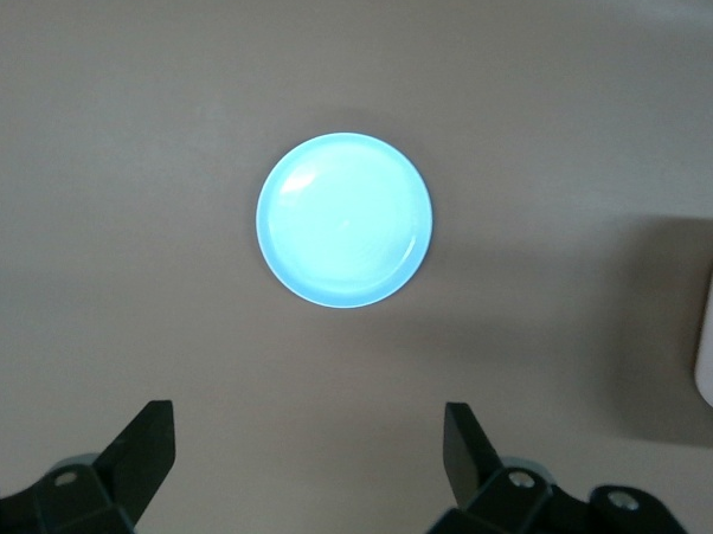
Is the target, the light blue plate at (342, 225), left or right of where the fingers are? right
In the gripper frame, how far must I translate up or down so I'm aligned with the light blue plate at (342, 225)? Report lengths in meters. up: 0.064
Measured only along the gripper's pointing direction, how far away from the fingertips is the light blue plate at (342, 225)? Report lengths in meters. 0.343
